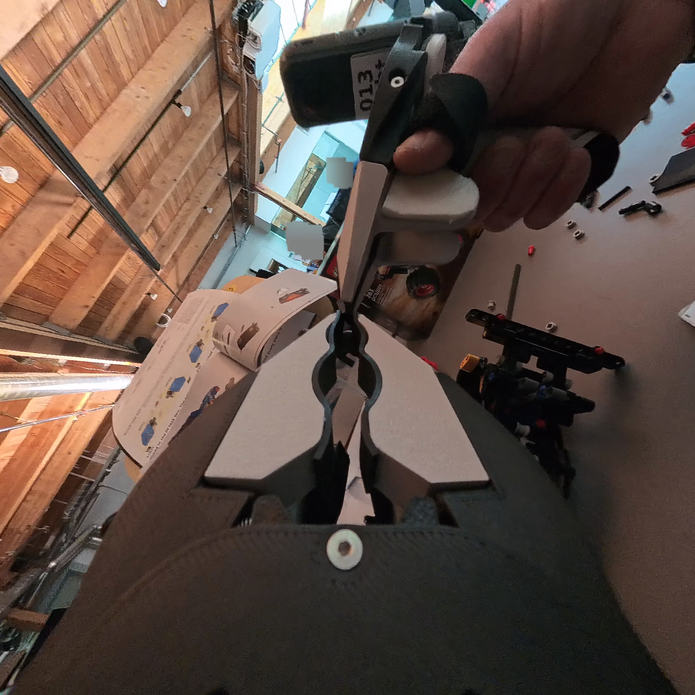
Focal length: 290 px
front-most of point <4, 151>, point <259, 287> = Point <259, 287>.
lens-to-point <621, 62> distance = 13.1 cm.
Euclidean point <2, 241>–point <259, 287> = 385.3 cm.
point <140, 81> or point <2, 241> in front = Point <2, 241>.
